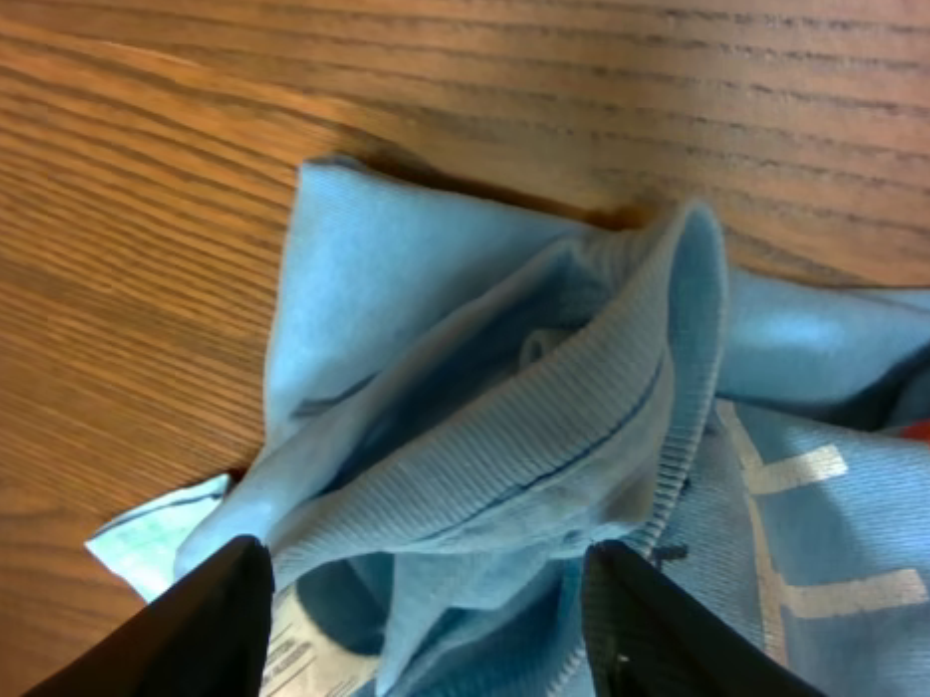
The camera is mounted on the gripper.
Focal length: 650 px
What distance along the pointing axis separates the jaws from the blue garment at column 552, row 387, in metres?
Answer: 0.026
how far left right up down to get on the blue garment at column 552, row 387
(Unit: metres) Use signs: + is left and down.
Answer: -0.022, -0.017
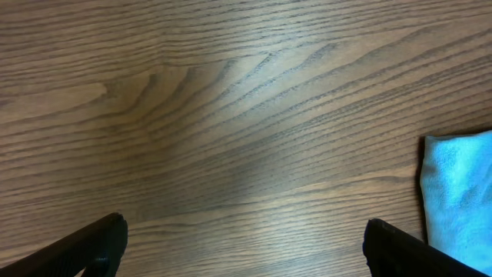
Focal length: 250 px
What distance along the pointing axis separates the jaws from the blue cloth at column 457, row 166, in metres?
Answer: 0.113
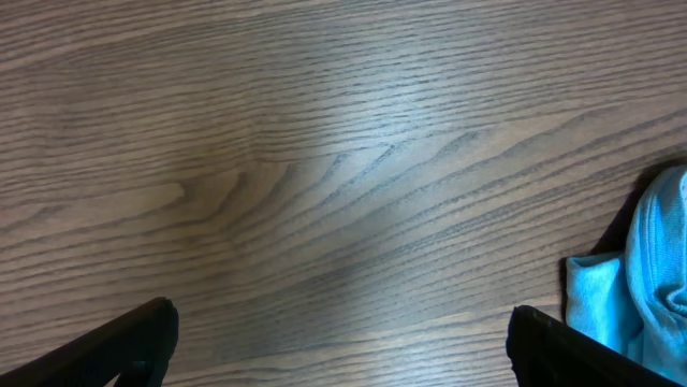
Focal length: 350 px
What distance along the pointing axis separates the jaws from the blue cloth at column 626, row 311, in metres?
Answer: 0.103
